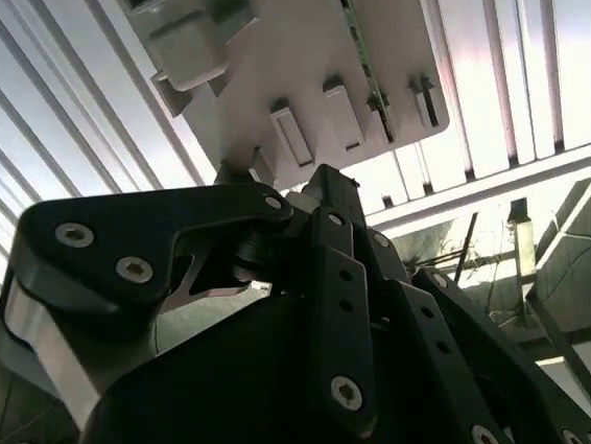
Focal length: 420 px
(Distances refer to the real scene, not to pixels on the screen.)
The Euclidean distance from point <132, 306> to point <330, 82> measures 29 cm.
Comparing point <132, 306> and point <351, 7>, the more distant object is point <351, 7>.
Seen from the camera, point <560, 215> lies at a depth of 135 cm.
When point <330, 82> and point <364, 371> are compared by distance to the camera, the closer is point <364, 371>.
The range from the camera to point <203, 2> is 30 cm.
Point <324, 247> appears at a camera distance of 10 cm.
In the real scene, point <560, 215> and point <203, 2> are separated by 142 cm, point to point.
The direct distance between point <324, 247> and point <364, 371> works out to 4 cm.
